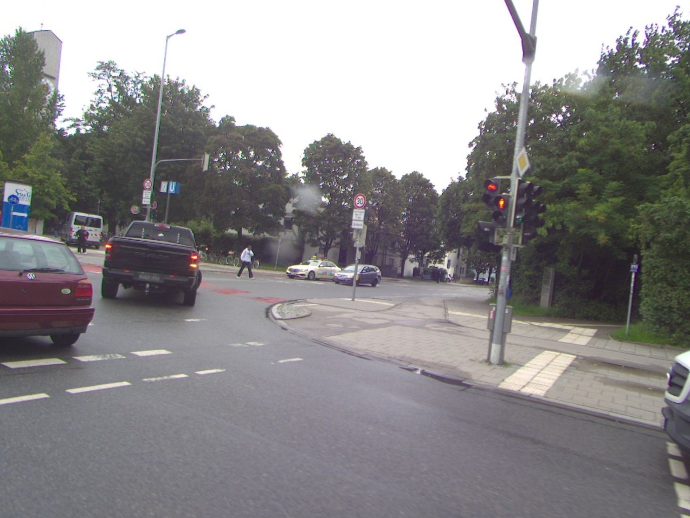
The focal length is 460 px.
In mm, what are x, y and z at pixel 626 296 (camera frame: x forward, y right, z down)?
(20478, 13196, 1659)

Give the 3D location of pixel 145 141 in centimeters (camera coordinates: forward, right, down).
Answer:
(4128, -1714, -976)

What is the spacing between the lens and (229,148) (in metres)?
38.6

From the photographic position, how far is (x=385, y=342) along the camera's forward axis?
9550 mm

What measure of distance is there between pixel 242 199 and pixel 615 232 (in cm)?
3017

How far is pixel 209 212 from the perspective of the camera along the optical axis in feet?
161

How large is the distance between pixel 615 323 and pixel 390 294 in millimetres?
11829

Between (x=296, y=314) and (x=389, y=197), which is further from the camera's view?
(x=389, y=197)

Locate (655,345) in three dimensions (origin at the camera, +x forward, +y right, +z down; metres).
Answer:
(12.50, 8.96, 2.39)

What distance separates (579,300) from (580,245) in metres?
3.69

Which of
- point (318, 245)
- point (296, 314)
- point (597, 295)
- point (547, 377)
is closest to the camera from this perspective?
point (547, 377)

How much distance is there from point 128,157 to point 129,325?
1403 inches

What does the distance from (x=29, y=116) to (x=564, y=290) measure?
5562 cm

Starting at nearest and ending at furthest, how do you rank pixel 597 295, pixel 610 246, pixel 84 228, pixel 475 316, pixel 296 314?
pixel 296 314, pixel 475 316, pixel 610 246, pixel 597 295, pixel 84 228

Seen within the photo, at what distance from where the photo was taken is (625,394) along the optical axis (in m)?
6.87

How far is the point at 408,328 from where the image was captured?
39.1 ft

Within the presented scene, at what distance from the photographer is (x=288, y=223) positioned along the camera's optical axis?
53.5 m

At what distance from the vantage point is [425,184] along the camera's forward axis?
57.8 meters

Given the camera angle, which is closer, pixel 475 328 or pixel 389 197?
pixel 475 328

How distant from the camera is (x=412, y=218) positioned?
2208 inches

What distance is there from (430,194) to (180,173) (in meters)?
29.9

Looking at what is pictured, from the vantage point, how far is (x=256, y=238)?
48.7 meters
